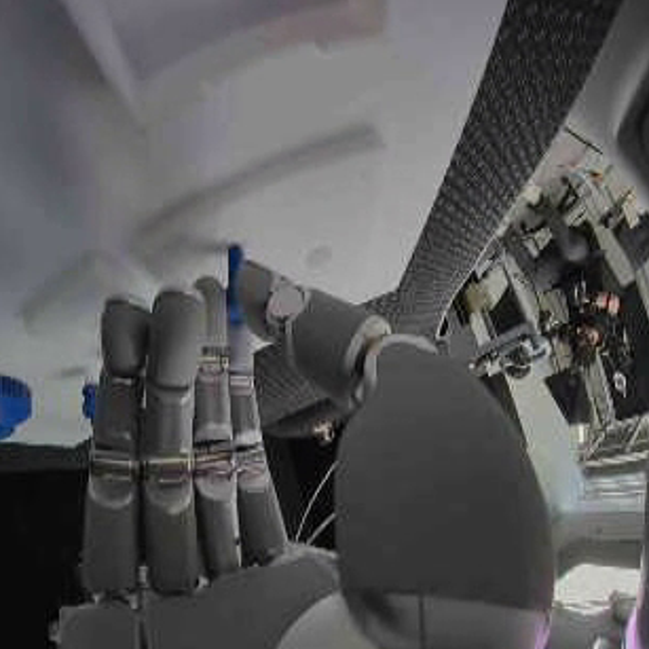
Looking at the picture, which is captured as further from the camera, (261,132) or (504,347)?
(504,347)

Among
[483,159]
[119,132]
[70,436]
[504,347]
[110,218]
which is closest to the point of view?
[119,132]

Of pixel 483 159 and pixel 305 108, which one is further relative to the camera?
pixel 483 159

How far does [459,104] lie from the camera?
11.7 cm

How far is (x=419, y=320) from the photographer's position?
0.425 m

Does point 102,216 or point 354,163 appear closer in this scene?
point 102,216

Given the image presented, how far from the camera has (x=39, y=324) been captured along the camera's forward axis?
9.8 centimetres

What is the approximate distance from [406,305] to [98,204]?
317 mm

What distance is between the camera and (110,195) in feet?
0.268

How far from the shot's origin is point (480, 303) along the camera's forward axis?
1345 millimetres

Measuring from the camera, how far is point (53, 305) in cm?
9.7

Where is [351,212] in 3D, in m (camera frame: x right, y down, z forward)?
(0.015, -0.049, 0.153)

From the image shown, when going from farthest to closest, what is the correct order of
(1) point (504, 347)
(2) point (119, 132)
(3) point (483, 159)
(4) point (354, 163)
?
1. (1) point (504, 347)
2. (3) point (483, 159)
3. (4) point (354, 163)
4. (2) point (119, 132)

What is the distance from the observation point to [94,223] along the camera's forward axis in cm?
8.5

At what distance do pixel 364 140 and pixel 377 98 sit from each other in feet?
0.057

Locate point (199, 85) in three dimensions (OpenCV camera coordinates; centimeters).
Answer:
(-3.4, -5.9, 7.2)

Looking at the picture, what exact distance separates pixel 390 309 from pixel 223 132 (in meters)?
0.267

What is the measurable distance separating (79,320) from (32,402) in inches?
3.67

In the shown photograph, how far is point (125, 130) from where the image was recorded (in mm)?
69

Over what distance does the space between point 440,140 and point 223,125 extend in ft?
0.342

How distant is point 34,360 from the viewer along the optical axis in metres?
0.112

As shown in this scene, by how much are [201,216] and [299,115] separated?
0.162ft

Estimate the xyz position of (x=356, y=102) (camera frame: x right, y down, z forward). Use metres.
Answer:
(0.013, -0.068, 0.100)
